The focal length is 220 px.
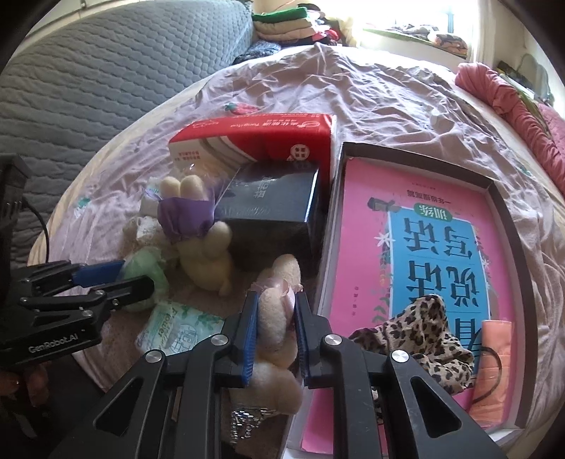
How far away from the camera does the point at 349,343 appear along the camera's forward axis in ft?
0.24

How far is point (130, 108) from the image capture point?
50.6 centimetres

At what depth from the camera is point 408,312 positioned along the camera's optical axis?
0.410 feet

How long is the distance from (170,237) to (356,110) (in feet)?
1.35

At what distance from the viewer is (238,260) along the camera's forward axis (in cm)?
18.7

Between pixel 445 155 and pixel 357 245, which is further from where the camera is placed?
pixel 445 155

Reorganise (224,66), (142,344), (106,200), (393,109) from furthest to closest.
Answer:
(224,66)
(393,109)
(106,200)
(142,344)

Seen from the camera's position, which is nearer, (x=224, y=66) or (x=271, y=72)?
(x=271, y=72)

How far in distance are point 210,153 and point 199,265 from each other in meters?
0.11

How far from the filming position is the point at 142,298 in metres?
0.14

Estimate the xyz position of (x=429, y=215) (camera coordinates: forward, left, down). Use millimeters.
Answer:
(191, -162, -28)

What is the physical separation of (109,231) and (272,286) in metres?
0.26

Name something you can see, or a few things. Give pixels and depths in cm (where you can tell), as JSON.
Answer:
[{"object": "open tray", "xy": [334, 219]}, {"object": "cream plush toy", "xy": [273, 321], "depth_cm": 10.4}, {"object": "dark box", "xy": [272, 201], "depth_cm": 15.3}]

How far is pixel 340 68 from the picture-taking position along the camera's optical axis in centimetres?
47.4

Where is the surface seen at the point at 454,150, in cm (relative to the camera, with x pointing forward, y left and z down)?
(24.3, -28.4, -14.7)

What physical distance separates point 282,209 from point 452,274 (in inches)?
6.53

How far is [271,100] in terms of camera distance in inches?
16.39

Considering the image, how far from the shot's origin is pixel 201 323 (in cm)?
14.3
